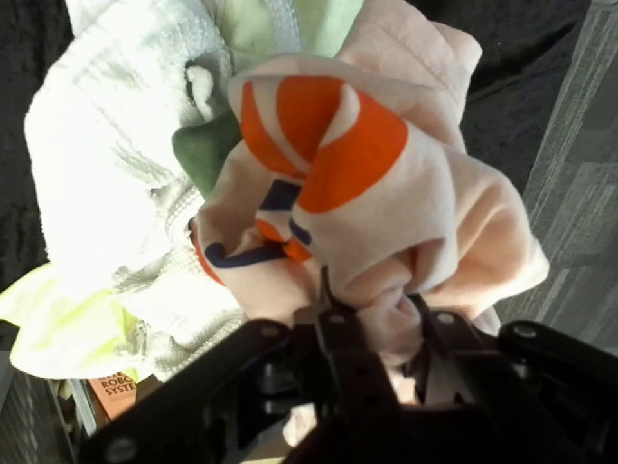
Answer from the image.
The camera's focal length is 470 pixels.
I want to know how far the spot at [192, 291] is from the camera. [mm]

345

What's the distance to the spot at [305, 138] from the camera position? [mm]

146

Distance, the spot at [305, 138] to the spot at [364, 211]? [mm]

30

depth check: the spot at [485, 133] vs the spot at [364, 211], which is farther

spot at [485, 133]

Is the spot at [344, 238] nearer the camera than the spot at [434, 106] is?

Yes

What is the depth value of the spot at [176, 24]? [mm]

258

I'd like to know the distance between the spot at [344, 238] and the spot at [485, 133]. [mm]

344

